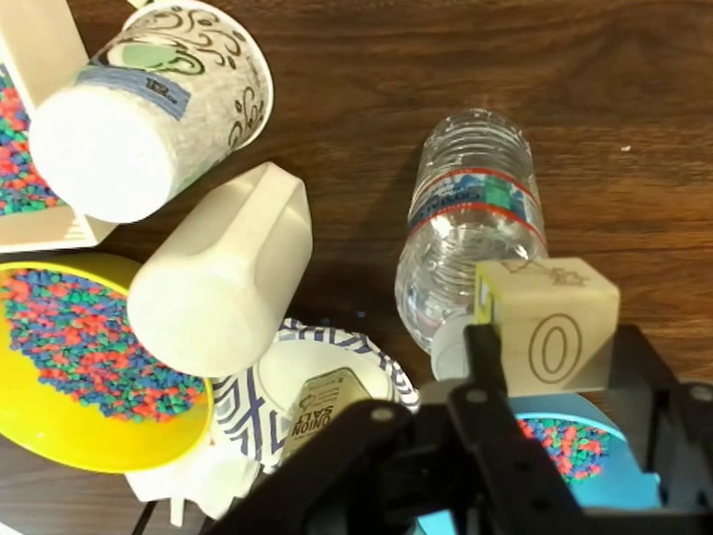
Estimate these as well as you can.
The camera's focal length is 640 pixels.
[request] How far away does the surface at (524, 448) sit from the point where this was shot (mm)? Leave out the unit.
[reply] 99
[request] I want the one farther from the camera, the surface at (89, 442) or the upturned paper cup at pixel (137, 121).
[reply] surface at (89, 442)
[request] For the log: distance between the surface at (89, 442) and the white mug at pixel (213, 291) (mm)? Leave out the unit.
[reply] 229
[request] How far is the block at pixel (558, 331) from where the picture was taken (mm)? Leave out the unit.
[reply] 154
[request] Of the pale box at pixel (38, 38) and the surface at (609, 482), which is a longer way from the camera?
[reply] surface at (609, 482)
